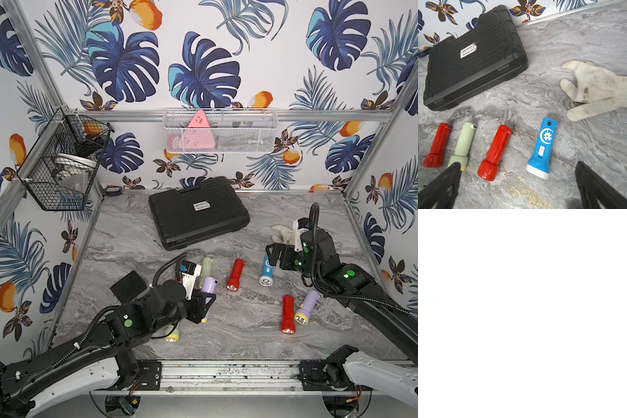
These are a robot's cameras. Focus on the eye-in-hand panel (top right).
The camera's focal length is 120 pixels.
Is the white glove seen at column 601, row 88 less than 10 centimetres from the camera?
No.
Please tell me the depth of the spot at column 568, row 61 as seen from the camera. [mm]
330 millimetres.
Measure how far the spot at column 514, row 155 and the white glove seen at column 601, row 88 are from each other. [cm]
25.7 centimetres.
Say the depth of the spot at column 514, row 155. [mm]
302 millimetres.
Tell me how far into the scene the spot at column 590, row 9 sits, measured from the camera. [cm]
40.0 centimetres.
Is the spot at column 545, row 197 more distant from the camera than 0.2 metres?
Yes.
